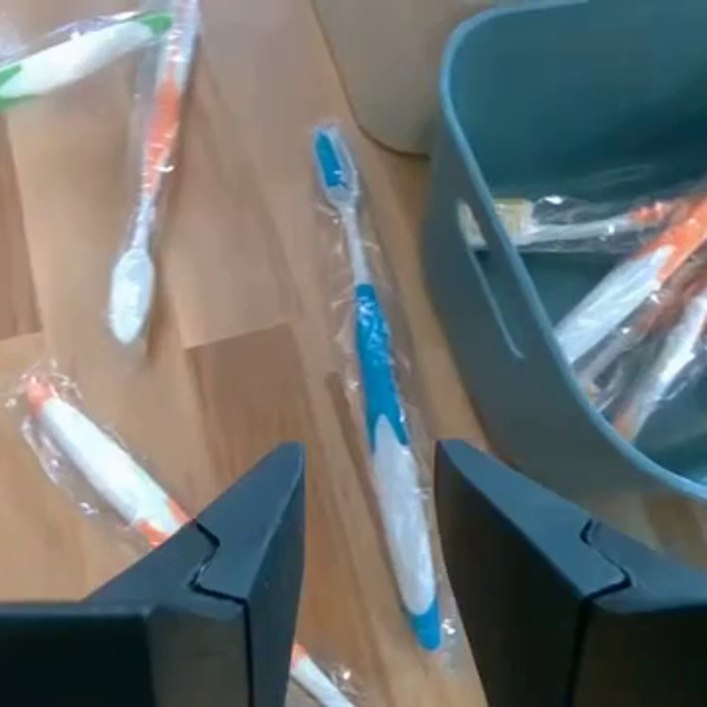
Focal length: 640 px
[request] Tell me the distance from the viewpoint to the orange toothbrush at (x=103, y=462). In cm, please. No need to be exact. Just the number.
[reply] 19
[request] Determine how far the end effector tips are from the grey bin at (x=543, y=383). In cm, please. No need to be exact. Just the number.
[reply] 7
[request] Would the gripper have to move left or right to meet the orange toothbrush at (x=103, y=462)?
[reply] left
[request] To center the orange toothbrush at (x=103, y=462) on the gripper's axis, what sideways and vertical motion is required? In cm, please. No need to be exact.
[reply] left by 8; down by 4
